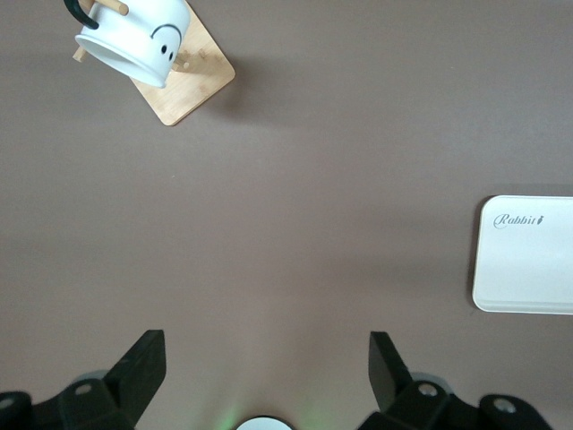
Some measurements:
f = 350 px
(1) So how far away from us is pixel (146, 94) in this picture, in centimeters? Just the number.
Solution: 62.0
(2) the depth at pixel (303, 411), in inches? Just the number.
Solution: 28.0
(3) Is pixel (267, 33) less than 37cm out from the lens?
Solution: No
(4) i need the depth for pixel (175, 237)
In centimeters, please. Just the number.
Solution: 66.8
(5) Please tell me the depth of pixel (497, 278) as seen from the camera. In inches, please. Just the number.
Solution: 25.4
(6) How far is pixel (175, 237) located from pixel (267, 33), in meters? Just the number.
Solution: 0.409
